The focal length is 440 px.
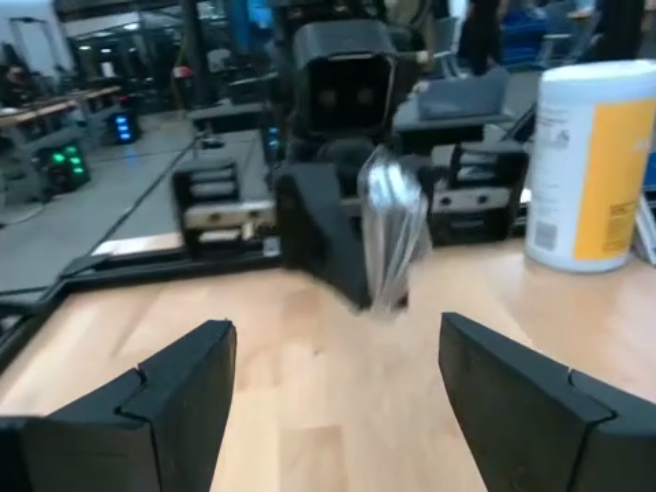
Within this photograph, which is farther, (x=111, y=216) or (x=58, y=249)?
(x=111, y=216)

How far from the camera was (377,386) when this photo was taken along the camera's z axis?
37.8 centimetres

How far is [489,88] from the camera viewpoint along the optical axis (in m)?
1.00

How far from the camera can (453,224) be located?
10.37 inches

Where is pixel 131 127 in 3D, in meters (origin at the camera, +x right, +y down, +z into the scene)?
(-2.474, -1.490, 5.403)

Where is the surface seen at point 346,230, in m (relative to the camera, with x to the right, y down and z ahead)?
(0.007, -0.007, 0.189)

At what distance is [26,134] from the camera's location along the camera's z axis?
4.03 meters

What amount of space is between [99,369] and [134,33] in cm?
572.7

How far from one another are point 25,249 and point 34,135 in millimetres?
1788

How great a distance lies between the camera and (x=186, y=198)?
22.8 centimetres

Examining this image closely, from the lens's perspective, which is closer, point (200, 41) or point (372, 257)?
point (372, 257)

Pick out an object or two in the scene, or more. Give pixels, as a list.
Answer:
- packet [390, 226]

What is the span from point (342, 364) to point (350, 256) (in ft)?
0.82

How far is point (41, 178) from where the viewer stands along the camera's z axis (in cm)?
397.8

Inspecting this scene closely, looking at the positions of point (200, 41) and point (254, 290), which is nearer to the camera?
point (254, 290)

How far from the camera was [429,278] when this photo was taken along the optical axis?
0.53 metres

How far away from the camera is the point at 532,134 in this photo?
1.813 ft

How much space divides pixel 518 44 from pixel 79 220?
4822 mm
